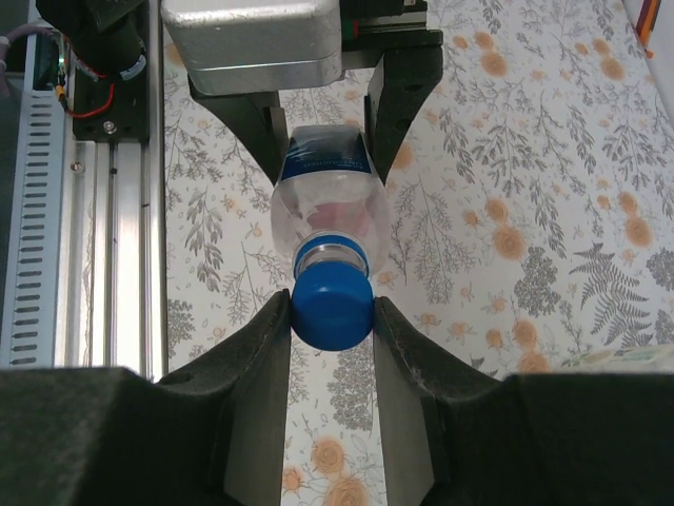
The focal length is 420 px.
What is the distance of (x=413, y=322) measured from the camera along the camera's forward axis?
433 mm

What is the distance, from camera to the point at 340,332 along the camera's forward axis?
105 millimetres

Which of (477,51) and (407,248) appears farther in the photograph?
(477,51)

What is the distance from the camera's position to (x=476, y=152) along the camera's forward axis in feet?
1.70

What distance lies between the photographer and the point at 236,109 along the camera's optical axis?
0.564 ft

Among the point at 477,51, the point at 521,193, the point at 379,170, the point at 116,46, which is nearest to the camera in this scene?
the point at 379,170

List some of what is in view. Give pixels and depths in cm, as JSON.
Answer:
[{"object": "blue cap", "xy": [332, 308], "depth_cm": 12.9}]

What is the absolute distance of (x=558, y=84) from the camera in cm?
58.5

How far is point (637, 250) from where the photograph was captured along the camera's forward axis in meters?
0.53

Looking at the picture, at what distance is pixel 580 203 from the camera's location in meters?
0.53

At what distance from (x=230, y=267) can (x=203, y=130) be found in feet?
0.52

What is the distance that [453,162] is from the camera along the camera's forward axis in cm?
50.5

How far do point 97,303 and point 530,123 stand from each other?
0.55 meters

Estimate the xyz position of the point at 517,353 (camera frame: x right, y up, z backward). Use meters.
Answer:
(0.194, -0.111, -0.448)

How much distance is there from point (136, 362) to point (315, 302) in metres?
0.30

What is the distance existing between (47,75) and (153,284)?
0.837 feet

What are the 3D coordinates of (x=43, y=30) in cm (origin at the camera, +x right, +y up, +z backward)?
(-31.7, 23.7, -44.1)
